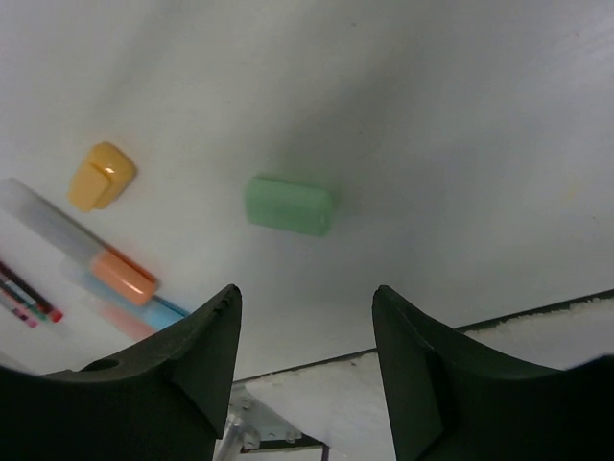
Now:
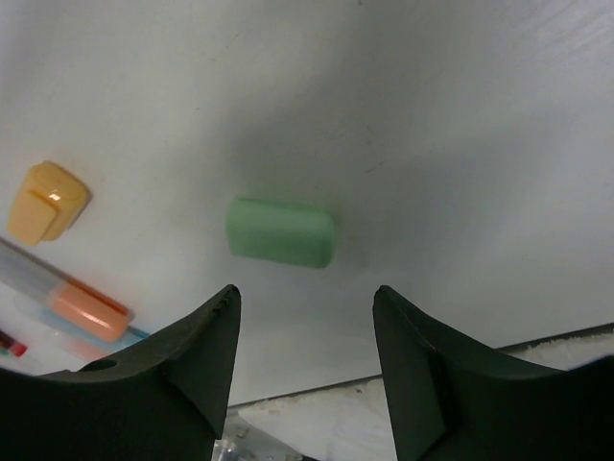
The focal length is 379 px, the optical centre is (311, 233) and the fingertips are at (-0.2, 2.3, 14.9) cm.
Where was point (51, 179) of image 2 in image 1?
[107, 155]
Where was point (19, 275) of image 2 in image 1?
[69, 240]
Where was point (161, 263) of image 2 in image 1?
[188, 234]
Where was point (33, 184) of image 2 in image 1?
[93, 158]
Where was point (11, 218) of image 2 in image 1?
[71, 187]
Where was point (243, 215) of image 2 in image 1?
[258, 191]
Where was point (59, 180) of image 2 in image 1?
[113, 157]
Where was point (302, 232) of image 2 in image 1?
[306, 205]
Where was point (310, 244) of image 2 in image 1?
[312, 216]
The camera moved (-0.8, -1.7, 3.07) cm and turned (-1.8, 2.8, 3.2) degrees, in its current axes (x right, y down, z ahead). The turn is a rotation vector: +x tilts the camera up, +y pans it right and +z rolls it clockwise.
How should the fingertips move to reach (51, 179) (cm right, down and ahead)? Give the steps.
In image 1: (107, 155)
Lens distortion: small
Without the rotation = (107, 155) rotated by (1.8, -2.8, -3.2) degrees = (76, 153)
Shift in y = 153 - 179 = -26 px
Pixels from centre = 153 - 233 = -80 px
Depth = (focal length * move down - pixels from centre * move ahead) / shift = (379 * (-1.7) - (-80) * 3.07) / (-26) = (-644.3 - (-245.6)) / (-26) = -398.7 / (-26) = 15.3 cm
Right of the camera ≈ -10.7 cm
Down from the camera ≈ -2.2 cm
Offset = (right, down, depth) - fingertips = (-10.7, -2.2, 15.3) - (-0.2, 2.3, 14.9) = (-10.5, -4.5, 0.4) cm
Between the fingers? no
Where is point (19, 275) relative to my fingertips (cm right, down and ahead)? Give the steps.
In image 1: (69, 240)
Lens distortion: small
Without the rotation = (69, 240) rotated by (1.8, -2.8, -3.2) degrees = (43, 243)
Shift in y = 243 - 275 = -32 px
Pixels from centre = 243 - 233 = 10 px
Depth = (focal length * move down - pixels from centre * move ahead) / shift = (379 * (-1.7) - 10 * 3.07) / (-32) = (-644.3 - 30.7) / (-32) = -675 / (-32) = 21.1 cm
Right of the camera ≈ -16.5 cm
Down from the camera ≈ 2.4 cm
Offset = (right, down, depth) - fingertips = (-16.5, 2.4, 21.1) - (-0.2, 2.3, 14.9) = (-16.3, 0.1, 6.2) cm
Between the fingers? no
